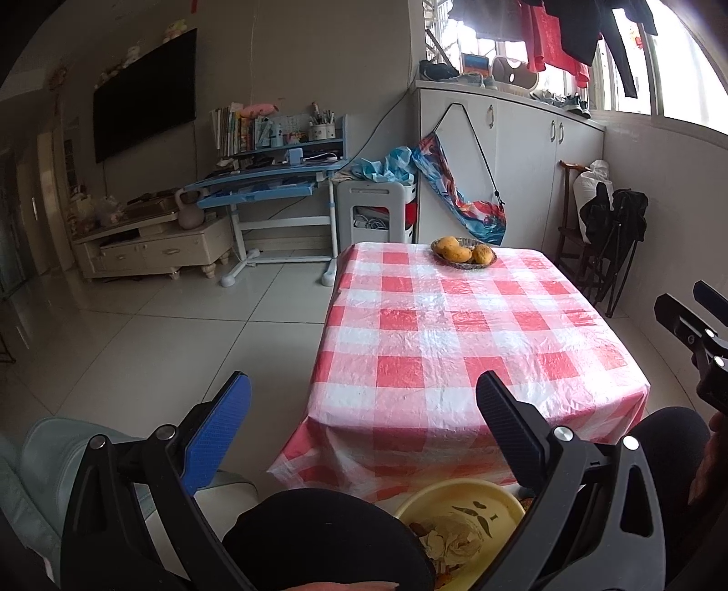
what depth is the blue desk at <268, 182> at
[a] 1158 mm
[b] 1895 mm
[c] 5076 mm
[d] 3101 mm
[a]
Which one is closer to the lens, pixel <147, 254> or the yellow bin at <496, 504>, in this image?
[a] the yellow bin at <496, 504>
[b] pixel <147, 254>
[a]
Find the real distance, not the image one, between the blue desk at <268, 182> and the yellow bin at <496, 504>.
[a] 516 mm
[b] 838 mm
[c] 1360 mm
[c]
The white cart at <373, 209> closer than 2800 mm to the lens?
[a] No
[b] Yes
[b]
distance camera pixel <437, 343>
[a] 706 mm
[b] 373 mm
[b]
Pixel <256, 140> and the white cart at <373, 209>: distance?
[a] 782 mm
[b] 373 mm
[c] 178 mm
[a]
